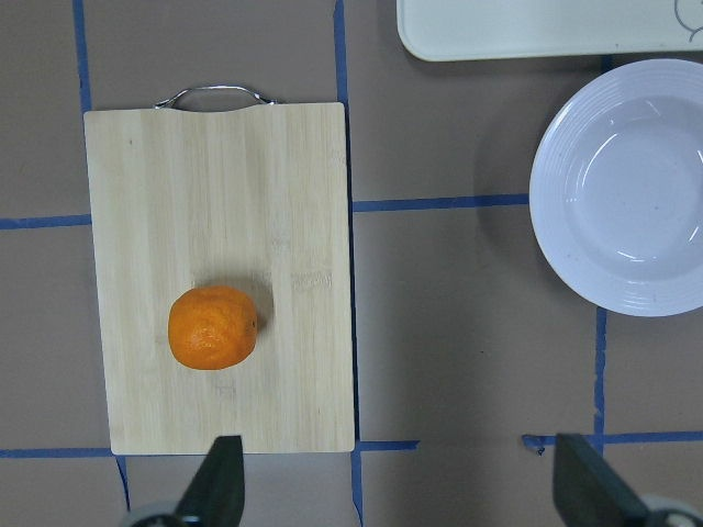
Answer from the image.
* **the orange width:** 7.5cm
